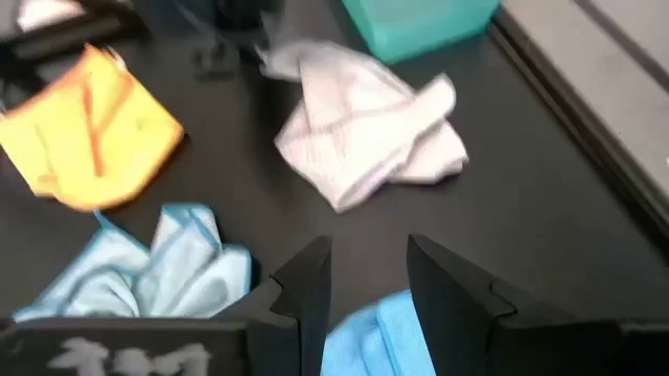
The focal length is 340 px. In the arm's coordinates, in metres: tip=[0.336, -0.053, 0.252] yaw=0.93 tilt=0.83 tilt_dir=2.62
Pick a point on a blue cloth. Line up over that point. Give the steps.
Blue cloth: at (374, 345)
Where the gripper would land: (379, 318)
Offset right in the image: about -0.006 m
Offset up in the image: about -0.022 m
Image right, in the arm's axes = (cos(yaw), sin(yaw)) = (cos(0.93), sin(0.93)) = (0.598, 0.802)
Image up, in the arm's axes = (-sin(yaw), cos(yaw)) = (-0.802, 0.598)
Move = offset right * image right + offset up * image up = -0.006 * (0.598, 0.802) + (-0.022) * (-0.802, 0.598) = (0.014, -0.018) m
Goal = tip + move = (0.336, -0.053) + (0.014, -0.018) = (0.350, -0.071) m
Length of the move = sqrt(0.014^2 + (-0.018)^2) = 0.023 m
Already lined up (within 0.02 m)? 0.023 >= 0.02, so no
